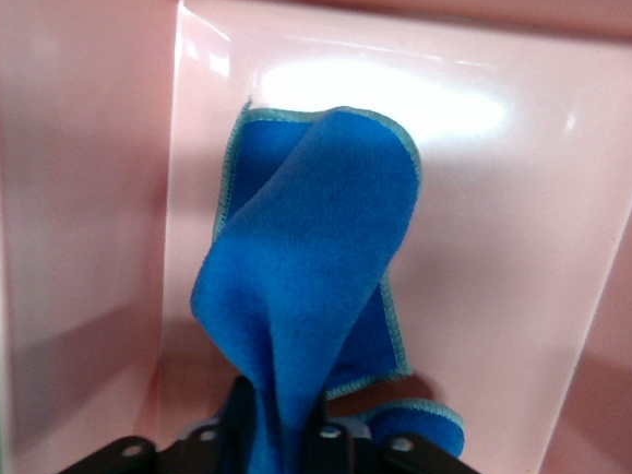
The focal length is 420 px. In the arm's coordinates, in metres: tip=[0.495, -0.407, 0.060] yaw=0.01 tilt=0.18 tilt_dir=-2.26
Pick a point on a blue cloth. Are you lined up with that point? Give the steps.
Blue cloth: at (291, 296)
Spot straight below the gripper: (280, 398)
Offset right in the picture ~ 0.008 m
Offset up in the picture ~ 0.050 m
Picture right, in the arm's axes = (cos(yaw), sin(yaw)) = (cos(0.01), sin(0.01)) = (1.000, 0.010)
Picture up, in the arm's axes = (-sin(yaw), cos(yaw)) = (-0.010, 1.000)
Move = offset right * picture right + offset up * picture up = 0.008 * (1.000, 0.010) + 0.050 * (-0.010, 1.000) = (0.007, 0.050) m
Goal = tip + move = (0.495, -0.407) + (0.007, 0.050) = (0.502, -0.357) m
Length of the move = sqrt(0.007**2 + 0.050**2) = 0.050 m
Lined up (within 0.02 m)? 0.050 >= 0.02, so no
